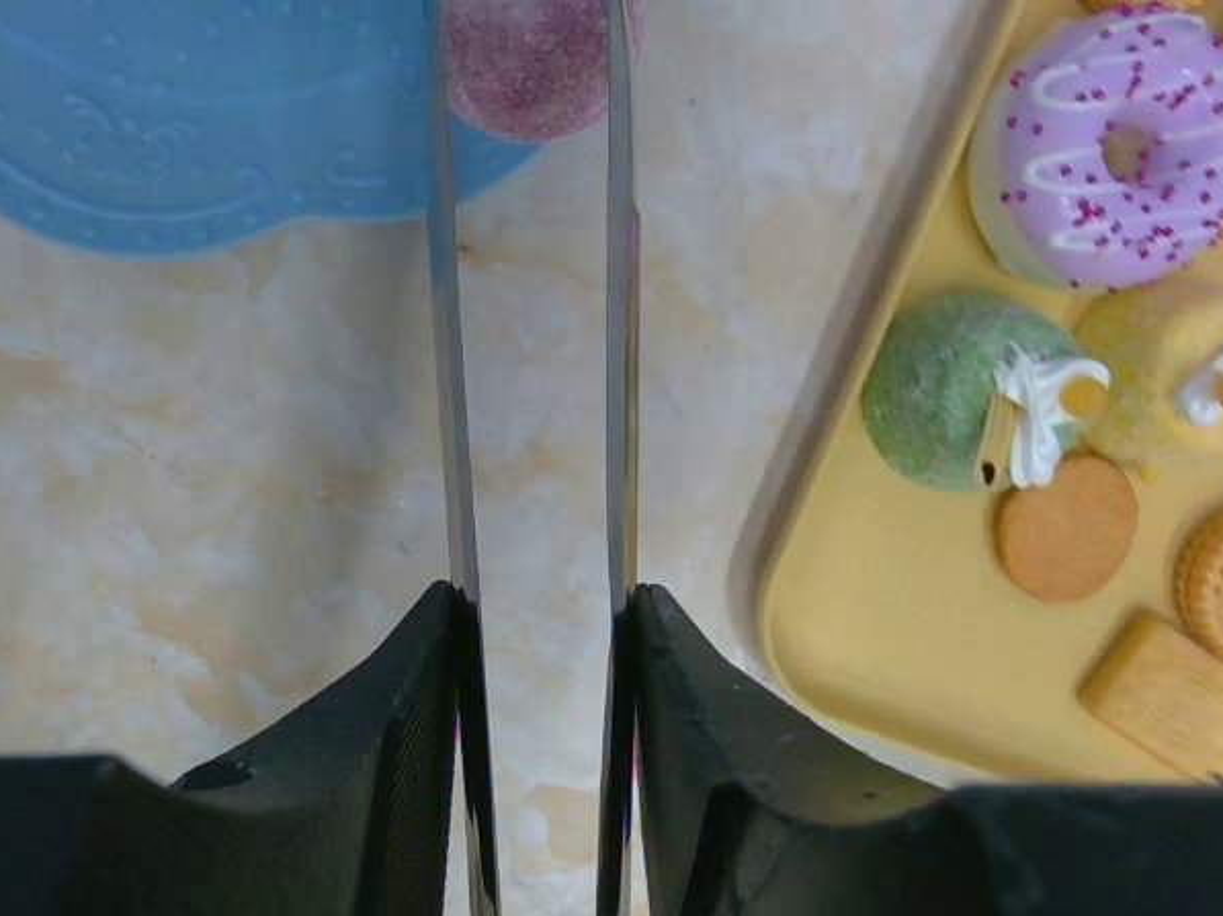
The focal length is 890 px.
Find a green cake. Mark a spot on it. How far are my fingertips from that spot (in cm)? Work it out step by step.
Where the fingertips would meet: at (549, 607), depth ~ 14.9 cm
Green cake: at (953, 337), depth ~ 22.4 cm
Forward = object depth - fingertip depth = 22.4 - 14.9 = 7.5 cm
Right of the fingertips ~ 10.3 cm
Down from the fingertips ~ -5.9 cm
Total distance = sqrt(forward**2 + right**2 + down**2) = sqrt(7.5**2 + 10.3**2 + (-5.9)**2) = 14.0 cm
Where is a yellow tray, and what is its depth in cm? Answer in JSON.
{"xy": [916, 650], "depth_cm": 26.4}
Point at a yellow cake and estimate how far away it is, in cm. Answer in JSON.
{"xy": [1189, 339], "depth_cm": 22.6}
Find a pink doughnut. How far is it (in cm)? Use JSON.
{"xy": [1133, 76], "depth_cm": 21.0}
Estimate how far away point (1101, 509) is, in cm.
25.4
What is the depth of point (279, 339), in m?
0.236
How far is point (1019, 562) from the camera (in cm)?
25.5
